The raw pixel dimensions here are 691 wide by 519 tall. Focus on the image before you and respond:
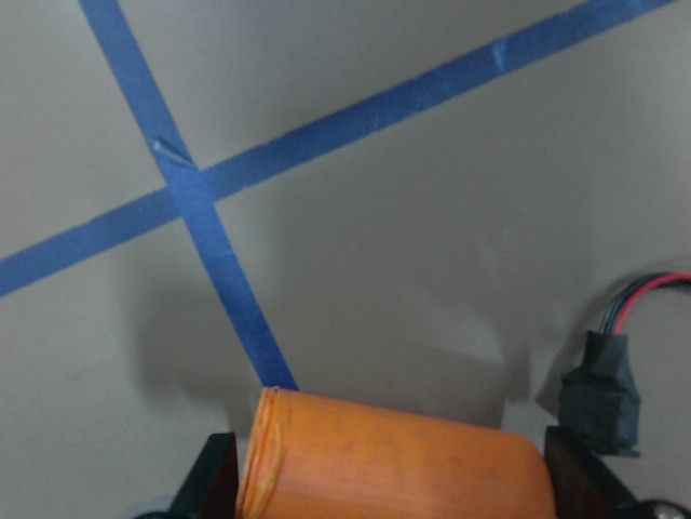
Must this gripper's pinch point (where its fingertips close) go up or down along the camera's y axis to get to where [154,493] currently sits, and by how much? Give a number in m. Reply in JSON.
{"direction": "down", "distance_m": 0.020}

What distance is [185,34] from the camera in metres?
0.143

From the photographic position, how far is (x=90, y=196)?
149mm

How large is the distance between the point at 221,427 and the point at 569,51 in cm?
16.0

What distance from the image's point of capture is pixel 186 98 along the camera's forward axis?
14.6 centimetres

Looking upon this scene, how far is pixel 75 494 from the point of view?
16.3 cm

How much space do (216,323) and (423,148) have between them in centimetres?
8.4

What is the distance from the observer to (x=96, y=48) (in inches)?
5.59

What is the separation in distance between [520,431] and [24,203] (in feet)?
0.570

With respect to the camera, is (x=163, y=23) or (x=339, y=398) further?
(x=339, y=398)

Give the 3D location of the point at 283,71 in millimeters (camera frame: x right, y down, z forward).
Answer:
(-20, -55, 147)

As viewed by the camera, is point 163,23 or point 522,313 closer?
point 163,23

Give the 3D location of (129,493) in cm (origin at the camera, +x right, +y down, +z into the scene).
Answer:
(-7.3, 7.8, 16.5)

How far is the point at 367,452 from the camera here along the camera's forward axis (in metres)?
0.124

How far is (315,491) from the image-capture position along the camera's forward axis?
0.385 ft

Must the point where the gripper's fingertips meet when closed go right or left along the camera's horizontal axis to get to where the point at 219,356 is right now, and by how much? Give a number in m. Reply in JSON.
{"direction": "left", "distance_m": 0.053}

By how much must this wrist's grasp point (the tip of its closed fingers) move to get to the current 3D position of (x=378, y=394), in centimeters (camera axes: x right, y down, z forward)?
(-0.3, -1.4, 0.4)

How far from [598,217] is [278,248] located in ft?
0.336

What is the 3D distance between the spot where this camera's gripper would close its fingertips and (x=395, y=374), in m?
0.021

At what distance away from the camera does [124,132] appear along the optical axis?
146 mm

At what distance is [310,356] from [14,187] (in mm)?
102

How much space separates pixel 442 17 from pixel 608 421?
0.130 metres

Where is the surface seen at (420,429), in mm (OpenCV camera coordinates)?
(19, 45, 133)

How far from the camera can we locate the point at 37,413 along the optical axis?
158mm
